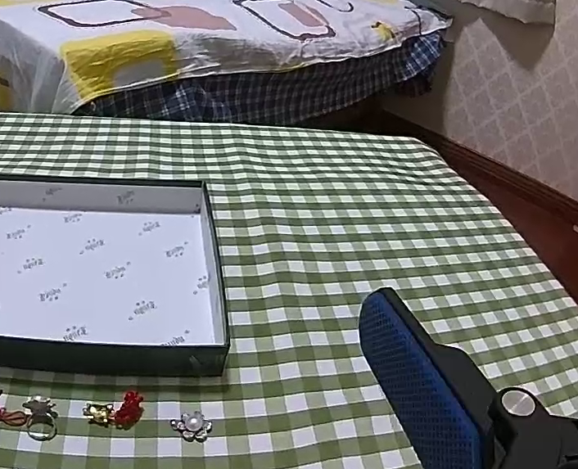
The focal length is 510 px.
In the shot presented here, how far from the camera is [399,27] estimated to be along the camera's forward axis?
141.9cm

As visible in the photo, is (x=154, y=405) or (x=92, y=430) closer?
(x=92, y=430)

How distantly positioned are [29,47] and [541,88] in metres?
1.587

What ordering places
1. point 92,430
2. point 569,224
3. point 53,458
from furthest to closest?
point 569,224 → point 92,430 → point 53,458

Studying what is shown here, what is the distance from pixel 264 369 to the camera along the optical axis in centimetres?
35.6

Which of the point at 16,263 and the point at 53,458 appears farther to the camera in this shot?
the point at 16,263

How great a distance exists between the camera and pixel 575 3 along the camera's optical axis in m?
1.348

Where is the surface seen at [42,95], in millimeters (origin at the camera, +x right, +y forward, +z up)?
(-379, 692, 214)

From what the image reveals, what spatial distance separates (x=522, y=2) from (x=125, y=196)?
1.496 meters

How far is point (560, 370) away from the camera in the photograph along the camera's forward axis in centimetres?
39.2

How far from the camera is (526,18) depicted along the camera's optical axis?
4.634 feet

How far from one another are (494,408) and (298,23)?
120.9 centimetres

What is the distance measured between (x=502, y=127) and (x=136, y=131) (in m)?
1.472

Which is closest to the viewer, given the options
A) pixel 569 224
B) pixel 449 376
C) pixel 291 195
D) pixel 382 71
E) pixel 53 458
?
pixel 449 376

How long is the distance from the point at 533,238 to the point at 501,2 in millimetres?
771

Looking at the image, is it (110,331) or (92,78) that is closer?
(110,331)

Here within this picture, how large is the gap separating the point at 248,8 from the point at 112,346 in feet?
3.338

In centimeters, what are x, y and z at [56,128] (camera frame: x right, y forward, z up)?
(-31.9, 62.9, 14.4)

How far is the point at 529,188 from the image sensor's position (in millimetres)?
1717

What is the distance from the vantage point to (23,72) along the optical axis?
0.719m

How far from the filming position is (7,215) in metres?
0.428

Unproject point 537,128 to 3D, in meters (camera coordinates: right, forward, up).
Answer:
(0.912, 1.622, 0.328)

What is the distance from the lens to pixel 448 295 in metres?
0.455
